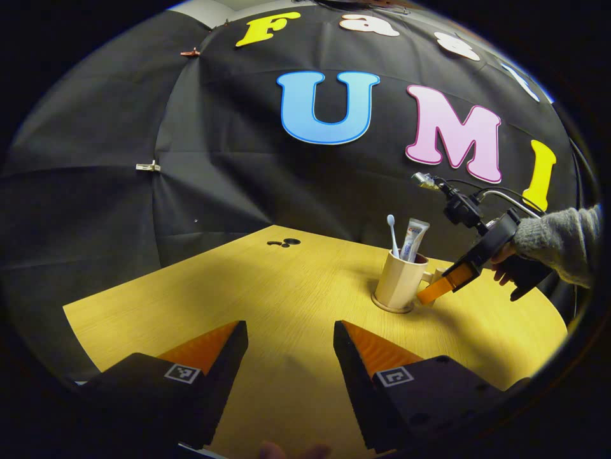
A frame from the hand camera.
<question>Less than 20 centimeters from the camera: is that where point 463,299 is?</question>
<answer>no</answer>
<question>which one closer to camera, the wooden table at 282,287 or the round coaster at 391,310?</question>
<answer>the round coaster</answer>
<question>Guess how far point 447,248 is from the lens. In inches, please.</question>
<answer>22.9 inches</answer>
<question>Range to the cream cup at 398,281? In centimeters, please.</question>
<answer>32.7 centimeters</answer>
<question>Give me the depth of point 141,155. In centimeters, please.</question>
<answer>47.5 centimeters</answer>
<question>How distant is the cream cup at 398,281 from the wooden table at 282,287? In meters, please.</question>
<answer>0.217 meters</answer>
